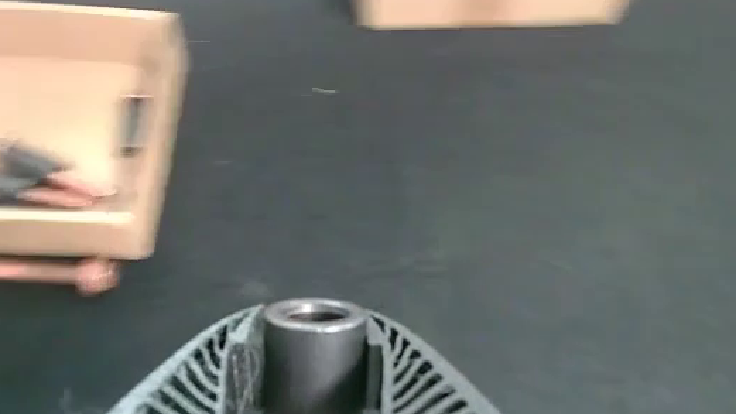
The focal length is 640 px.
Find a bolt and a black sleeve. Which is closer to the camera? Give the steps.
Bolt: at (38, 271), depth ~ 34.2 cm
Black sleeve: at (311, 407), depth ~ 12.1 cm
Depths: 12.1 < 34.2
Closer to the camera: black sleeve
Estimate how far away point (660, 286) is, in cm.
35.9
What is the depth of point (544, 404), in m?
0.321
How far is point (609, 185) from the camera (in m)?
0.391
